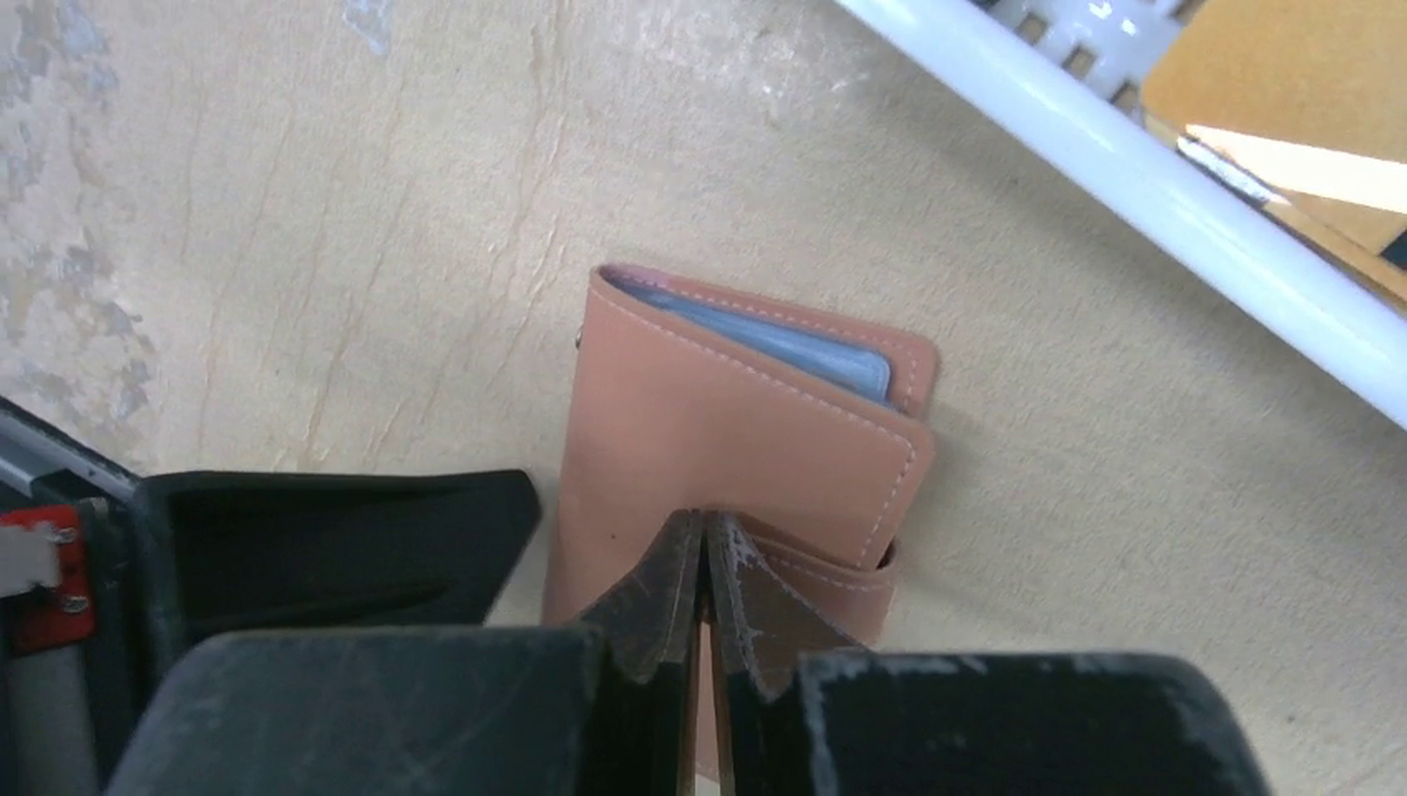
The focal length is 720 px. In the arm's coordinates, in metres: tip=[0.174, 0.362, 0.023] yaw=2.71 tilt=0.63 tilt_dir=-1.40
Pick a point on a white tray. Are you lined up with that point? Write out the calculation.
White tray: pixel (1276, 281)
Where the gripper would land if it went straight down: (744, 494)
Gap right in the image: about 0.081 m
Gap up in the image: about 0.058 m
Image right, in the arm's axes = (cos(yaw), sin(yaw)) = (cos(2.71), sin(2.71)) = (-0.908, 0.418)
Image up, in the arm's axes = (-sin(yaw), cos(yaw)) = (-0.418, -0.908)
Move = gap right * image right + gap up * image up = 0.081 * (-0.908, 0.418) + 0.058 * (-0.418, -0.908) = (-0.098, -0.019) m
Goal = tip + move = (0.174, 0.362) + (-0.098, -0.019) = (0.076, 0.343) m
Distance to move = sqrt((-0.098)^2 + (-0.019)^2) = 0.100 m
Lined up (within 0.02 m)? 0.100 >= 0.02, so no
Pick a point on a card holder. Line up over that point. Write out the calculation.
Card holder: pixel (749, 397)
Where the gripper would land if it went straight down: (744, 494)
Gap right in the image: about 0.007 m
Gap up in the image: about 0.028 m
Image right, in the arm's axes = (cos(yaw), sin(yaw)) = (cos(2.71), sin(2.71)) = (-0.908, 0.418)
Image up, in the arm's axes = (-sin(yaw), cos(yaw)) = (-0.418, -0.908)
Move = gap right * image right + gap up * image up = 0.007 * (-0.908, 0.418) + 0.028 * (-0.418, -0.908) = (-0.018, -0.022) m
Goal = tip + move = (0.174, 0.362) + (-0.018, -0.022) = (0.156, 0.340) m
Distance to move = sqrt((-0.018)^2 + (-0.022)^2) = 0.028 m
Lined up already (within 0.02 m)? 0.028 >= 0.02, so no
